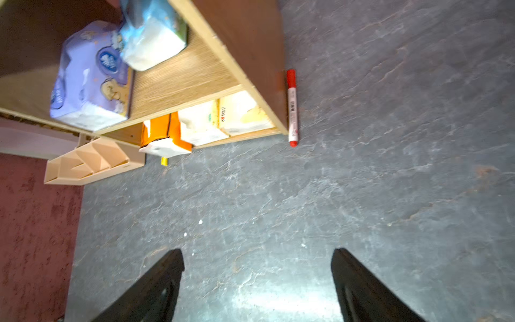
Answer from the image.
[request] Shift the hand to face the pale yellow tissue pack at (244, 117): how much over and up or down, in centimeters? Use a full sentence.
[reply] To line the gripper up with the pale yellow tissue pack at (244, 117), it should move 2.1 cm to the left and 0.4 cm up.
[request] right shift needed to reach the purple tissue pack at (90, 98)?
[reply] no
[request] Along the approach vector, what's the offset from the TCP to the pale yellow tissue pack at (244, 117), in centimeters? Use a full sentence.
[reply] The approach-axis offset between the TCP and the pale yellow tissue pack at (244, 117) is 25.6 cm.
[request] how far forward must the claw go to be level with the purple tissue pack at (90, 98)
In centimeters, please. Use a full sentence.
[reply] Projected onto the approach axis, the distance from the fingertips to the purple tissue pack at (90, 98) comes to 18.5 cm.
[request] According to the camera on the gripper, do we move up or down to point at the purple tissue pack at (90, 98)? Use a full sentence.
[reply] As shown by the wrist cam, the gripper reaches the purple tissue pack at (90, 98) in aim by moving up.
